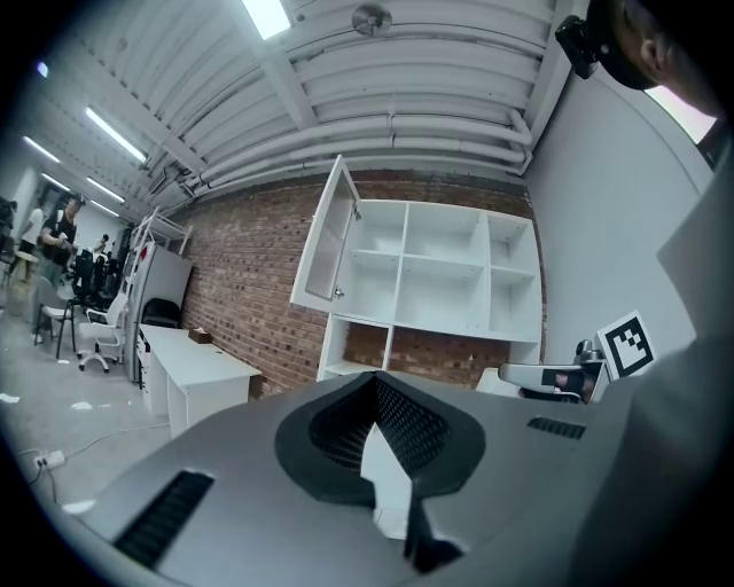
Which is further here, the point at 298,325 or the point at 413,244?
the point at 298,325

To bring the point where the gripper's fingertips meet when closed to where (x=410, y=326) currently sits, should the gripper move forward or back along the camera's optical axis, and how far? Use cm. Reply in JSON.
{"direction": "forward", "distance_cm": 62.2}

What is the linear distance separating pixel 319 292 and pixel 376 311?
1.389ft

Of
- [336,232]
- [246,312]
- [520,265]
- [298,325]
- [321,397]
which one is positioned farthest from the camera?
[246,312]

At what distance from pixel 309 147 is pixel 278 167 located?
45.2cm

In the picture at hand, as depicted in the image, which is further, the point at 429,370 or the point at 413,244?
the point at 413,244

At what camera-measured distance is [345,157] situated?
49.90 inches

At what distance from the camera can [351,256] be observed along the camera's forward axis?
2.980 feet

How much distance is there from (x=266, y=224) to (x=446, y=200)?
1597mm

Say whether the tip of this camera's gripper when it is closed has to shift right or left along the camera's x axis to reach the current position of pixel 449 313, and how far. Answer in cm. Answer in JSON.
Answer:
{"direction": "right", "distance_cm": 44.4}

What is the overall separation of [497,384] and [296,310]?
1.246 metres

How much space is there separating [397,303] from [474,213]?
0.651 meters

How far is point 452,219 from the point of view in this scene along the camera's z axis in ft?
2.951

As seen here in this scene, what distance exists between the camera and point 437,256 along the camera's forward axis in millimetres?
1004

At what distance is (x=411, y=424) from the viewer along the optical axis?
0.073 metres

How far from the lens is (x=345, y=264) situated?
85.6 centimetres

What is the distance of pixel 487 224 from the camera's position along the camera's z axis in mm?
761

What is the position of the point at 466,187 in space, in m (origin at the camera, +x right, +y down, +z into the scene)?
(0.786, -0.834, 1.172)

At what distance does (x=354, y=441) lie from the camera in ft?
0.268

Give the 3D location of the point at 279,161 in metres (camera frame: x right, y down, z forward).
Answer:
(-0.849, -1.226, 1.304)

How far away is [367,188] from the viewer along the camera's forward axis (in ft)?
4.366

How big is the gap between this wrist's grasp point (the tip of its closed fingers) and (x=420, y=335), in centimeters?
95.0

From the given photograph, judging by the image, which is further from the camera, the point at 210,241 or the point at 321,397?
the point at 210,241

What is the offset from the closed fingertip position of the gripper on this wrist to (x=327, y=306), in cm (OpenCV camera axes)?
(-18.8, 1.8, 62.3)

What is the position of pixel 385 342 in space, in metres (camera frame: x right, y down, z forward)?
(0.102, 0.315, 1.014)

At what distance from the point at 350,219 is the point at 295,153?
1.105 m

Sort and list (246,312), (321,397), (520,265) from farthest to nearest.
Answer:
(246,312) → (520,265) → (321,397)
